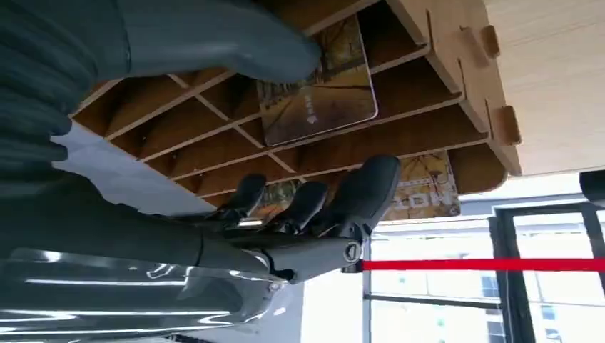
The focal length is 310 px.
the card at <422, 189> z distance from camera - 17.3 centimetres
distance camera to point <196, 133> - 18.6 centimetres
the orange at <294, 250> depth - can't see any orange
